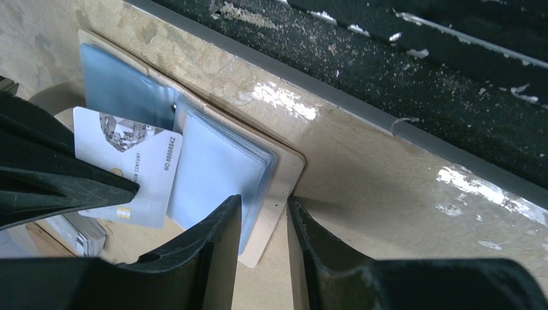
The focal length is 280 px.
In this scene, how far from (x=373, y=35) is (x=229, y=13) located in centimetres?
7.8

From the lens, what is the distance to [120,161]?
0.160m

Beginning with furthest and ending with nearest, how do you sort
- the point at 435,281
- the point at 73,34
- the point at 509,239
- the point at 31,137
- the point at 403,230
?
the point at 73,34
the point at 31,137
the point at 403,230
the point at 509,239
the point at 435,281

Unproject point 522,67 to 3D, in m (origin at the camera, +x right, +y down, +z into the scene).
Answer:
(0.069, -0.026, 0.078)

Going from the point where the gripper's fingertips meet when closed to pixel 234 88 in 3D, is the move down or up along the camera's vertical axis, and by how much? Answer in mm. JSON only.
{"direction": "up", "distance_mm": 58}

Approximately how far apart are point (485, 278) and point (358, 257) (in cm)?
4.3

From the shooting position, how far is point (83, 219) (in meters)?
0.318

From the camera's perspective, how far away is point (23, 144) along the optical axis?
5.60 inches

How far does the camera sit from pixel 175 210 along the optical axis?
7.30 inches

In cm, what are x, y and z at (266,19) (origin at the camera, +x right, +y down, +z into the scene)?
(-0.6, -6.5, 13.0)

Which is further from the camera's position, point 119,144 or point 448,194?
point 119,144

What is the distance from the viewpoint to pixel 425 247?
124mm

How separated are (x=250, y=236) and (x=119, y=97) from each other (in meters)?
0.120

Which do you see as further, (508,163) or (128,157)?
(128,157)

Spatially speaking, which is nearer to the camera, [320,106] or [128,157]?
[320,106]

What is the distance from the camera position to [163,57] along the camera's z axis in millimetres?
150

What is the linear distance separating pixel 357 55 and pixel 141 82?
0.398 feet

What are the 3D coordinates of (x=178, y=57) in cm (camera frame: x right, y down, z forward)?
(-5.2, -5.2, 14.4)

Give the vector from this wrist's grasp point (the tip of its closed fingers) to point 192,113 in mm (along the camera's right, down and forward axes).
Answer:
(-38, -48, 1)

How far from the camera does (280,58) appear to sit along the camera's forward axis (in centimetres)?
13.6

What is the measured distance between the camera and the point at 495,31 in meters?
0.077

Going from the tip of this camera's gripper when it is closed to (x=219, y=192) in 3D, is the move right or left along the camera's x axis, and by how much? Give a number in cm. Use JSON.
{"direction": "left", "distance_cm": 2.6}

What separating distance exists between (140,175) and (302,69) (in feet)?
0.374

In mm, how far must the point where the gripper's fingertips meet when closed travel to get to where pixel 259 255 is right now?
59

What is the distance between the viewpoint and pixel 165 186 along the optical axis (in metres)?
0.174

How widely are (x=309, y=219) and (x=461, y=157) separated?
0.064 meters

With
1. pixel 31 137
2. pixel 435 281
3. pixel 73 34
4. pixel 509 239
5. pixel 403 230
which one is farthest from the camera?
pixel 73 34
